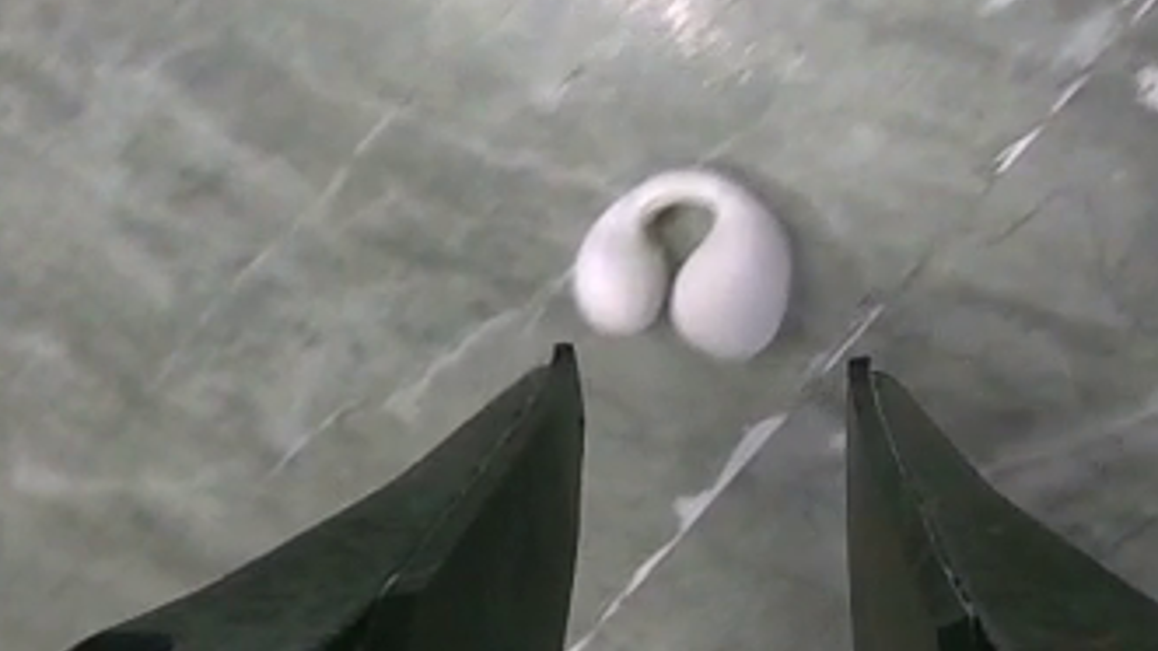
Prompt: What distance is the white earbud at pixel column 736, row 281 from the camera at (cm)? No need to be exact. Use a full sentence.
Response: The distance between the lens and the white earbud at pixel column 736, row 281 is 17 centimetres.

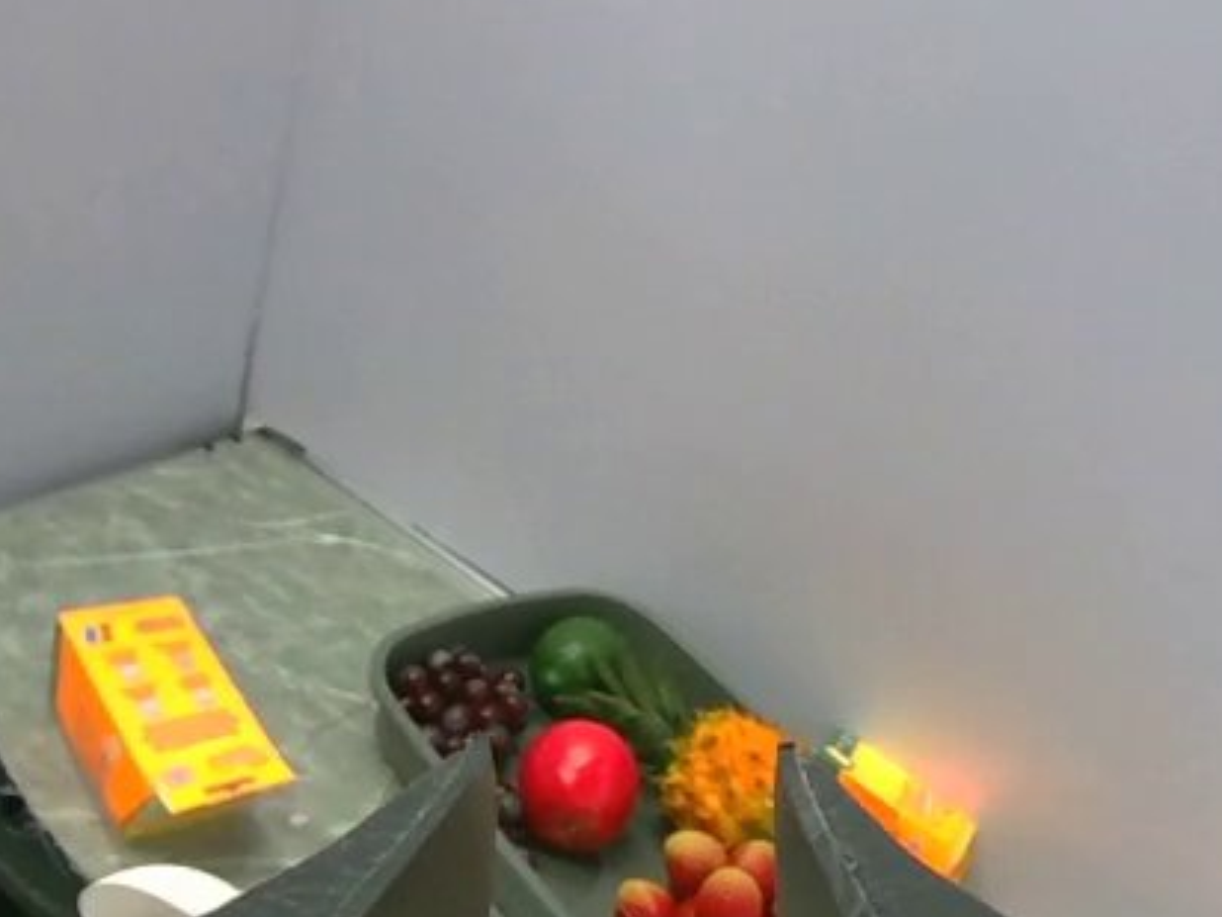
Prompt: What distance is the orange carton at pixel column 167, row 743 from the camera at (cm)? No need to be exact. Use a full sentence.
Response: The distance between the lens and the orange carton at pixel column 167, row 743 is 62 centimetres.

